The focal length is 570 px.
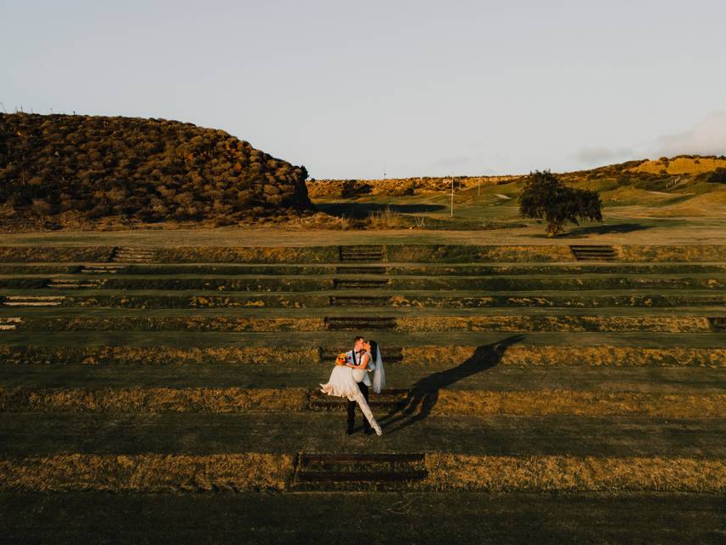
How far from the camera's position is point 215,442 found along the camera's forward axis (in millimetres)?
11871

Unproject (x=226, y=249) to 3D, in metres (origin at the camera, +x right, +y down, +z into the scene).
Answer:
(-7.40, -1.27, 31.03)

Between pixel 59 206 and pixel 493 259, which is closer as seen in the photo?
pixel 493 259

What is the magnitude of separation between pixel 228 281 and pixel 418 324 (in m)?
9.51

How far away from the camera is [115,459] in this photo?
10974mm

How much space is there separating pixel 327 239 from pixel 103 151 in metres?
44.3

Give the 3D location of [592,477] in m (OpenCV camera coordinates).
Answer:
(4.16, 3.71, 10.48)

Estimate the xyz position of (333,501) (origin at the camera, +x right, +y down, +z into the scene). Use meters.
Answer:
(-0.50, 3.84, 9.64)

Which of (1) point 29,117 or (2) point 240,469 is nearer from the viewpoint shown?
(2) point 240,469

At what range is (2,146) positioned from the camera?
6554 centimetres

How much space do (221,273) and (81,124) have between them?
61429mm

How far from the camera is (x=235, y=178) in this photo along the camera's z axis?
6513cm

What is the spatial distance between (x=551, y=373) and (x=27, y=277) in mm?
23126

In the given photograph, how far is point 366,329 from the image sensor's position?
19.9 meters

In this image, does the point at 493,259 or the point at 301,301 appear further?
the point at 493,259

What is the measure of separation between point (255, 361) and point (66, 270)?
15564 millimetres

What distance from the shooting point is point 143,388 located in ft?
47.7

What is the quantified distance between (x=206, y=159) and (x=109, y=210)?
1840 centimetres

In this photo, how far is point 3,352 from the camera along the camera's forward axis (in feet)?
55.9

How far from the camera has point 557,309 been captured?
72.0 feet

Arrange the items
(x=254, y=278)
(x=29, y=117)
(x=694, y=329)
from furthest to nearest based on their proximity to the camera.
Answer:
(x=29, y=117)
(x=254, y=278)
(x=694, y=329)

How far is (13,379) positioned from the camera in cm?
1518

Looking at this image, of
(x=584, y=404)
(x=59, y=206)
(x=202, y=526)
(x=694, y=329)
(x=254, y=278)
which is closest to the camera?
(x=202, y=526)
